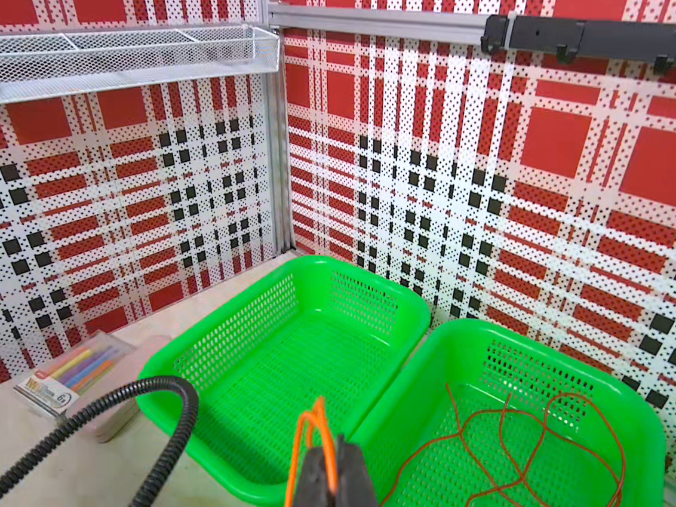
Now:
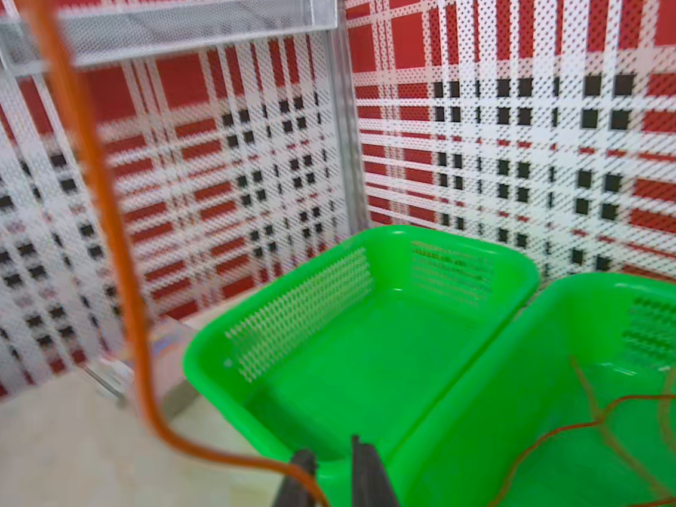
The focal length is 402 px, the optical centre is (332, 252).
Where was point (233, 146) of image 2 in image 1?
[168, 163]
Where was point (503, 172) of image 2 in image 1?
[410, 221]
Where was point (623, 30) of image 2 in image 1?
[502, 145]
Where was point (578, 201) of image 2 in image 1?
[462, 255]
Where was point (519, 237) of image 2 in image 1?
[418, 272]
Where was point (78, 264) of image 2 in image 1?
[0, 278]
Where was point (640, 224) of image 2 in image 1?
[500, 281]
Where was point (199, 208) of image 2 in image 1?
[130, 222]
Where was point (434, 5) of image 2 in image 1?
[365, 73]
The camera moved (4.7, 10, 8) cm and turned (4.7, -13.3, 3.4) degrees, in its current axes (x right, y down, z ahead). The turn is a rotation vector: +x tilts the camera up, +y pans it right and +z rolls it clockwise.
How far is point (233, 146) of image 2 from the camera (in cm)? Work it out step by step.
In image 1: (168, 163)
Lens distortion: small
With the camera's turn undone = (168, 163) rotated by (-4.7, 13.3, -3.4) degrees = (267, 208)
Shift in y = 208 - 146 = 62 px
Pixels from centre = 208 - 252 = -44 px
Depth = (focal length * move down - pixels from centre * move ahead) / shift = (402 * 10 - (-44) * 8) / 62 = (4020 - (-352)) / 62 = 4372 / 62 = 70.5 cm
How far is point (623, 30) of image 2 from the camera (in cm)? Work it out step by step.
In image 1: (502, 145)
Lens distortion: small, but non-square pixels can throw off triangulation
Estimated depth ~ 40.2 cm
